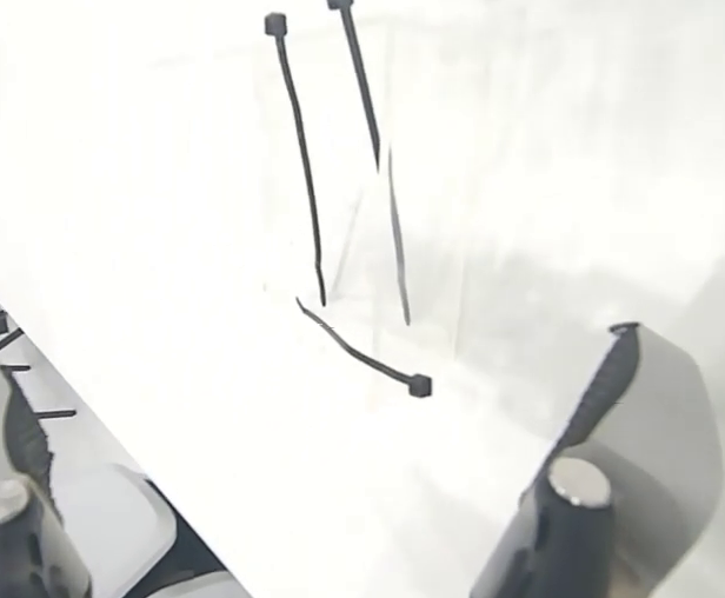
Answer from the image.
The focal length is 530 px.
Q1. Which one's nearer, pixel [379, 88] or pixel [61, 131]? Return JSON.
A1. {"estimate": "pixel [379, 88]"}

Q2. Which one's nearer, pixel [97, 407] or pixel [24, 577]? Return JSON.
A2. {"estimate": "pixel [24, 577]"}

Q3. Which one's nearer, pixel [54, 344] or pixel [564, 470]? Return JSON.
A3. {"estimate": "pixel [564, 470]"}

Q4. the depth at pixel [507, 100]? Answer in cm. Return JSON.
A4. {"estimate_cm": 13.5}

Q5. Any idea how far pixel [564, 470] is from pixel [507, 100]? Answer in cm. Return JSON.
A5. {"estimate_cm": 9.4}

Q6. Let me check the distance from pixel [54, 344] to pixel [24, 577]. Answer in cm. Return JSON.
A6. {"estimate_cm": 42.4}

